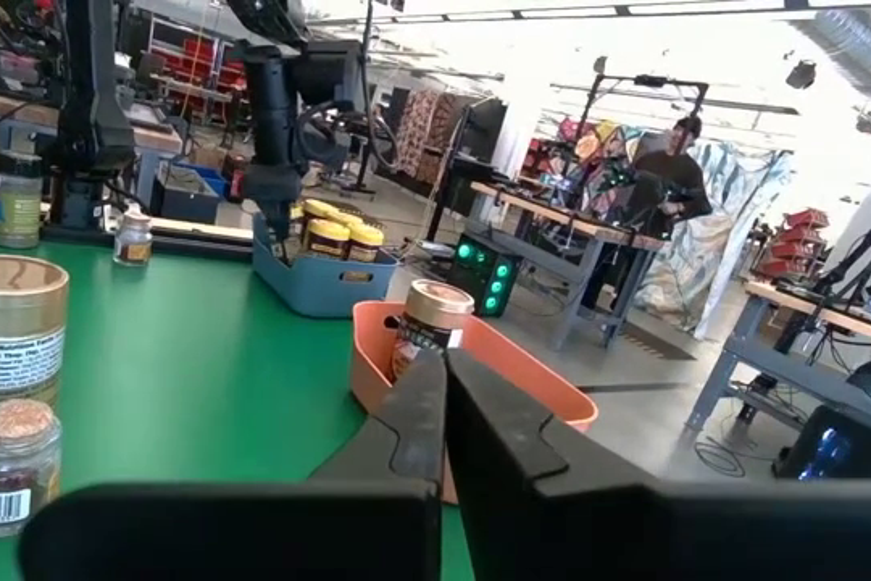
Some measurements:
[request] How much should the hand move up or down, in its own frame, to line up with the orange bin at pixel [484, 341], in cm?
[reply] Shift 17.7 cm down.
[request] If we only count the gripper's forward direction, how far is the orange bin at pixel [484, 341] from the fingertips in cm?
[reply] 37.8 cm.
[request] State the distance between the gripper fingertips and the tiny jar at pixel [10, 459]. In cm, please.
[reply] roughly 24.8 cm
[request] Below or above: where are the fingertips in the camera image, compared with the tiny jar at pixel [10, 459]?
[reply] In the camera image, the fingertips are above the tiny jar at pixel [10, 459].
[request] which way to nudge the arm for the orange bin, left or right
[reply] The orange bin? right.
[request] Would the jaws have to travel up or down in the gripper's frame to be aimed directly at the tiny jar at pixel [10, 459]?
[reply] Go down.
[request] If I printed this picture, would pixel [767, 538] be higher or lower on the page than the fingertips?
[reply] In the picture, pixel [767, 538] appears lower than the fingertips.
